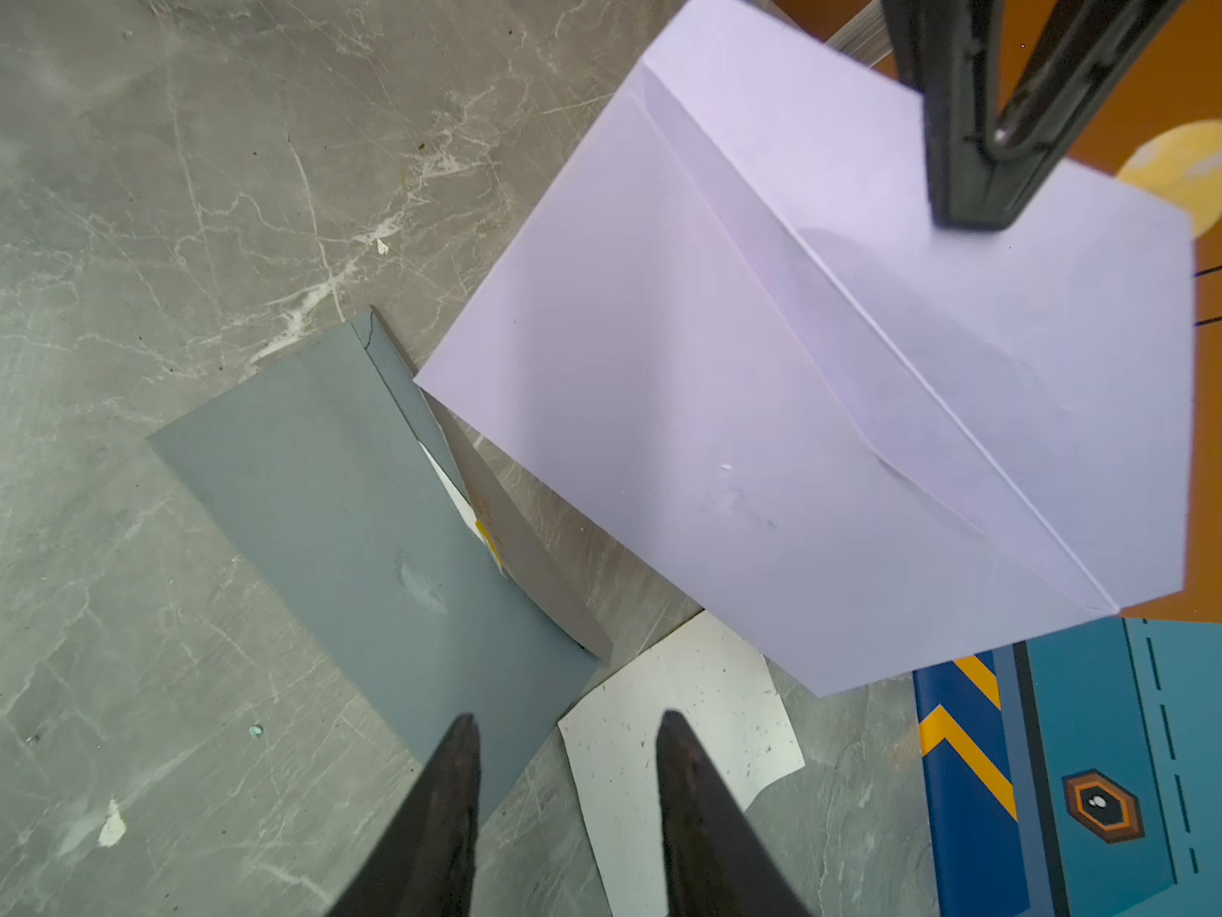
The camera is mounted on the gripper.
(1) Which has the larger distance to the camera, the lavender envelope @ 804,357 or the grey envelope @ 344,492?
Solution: the grey envelope
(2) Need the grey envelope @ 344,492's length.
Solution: 22 cm
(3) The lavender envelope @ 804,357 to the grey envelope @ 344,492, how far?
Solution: 20 cm
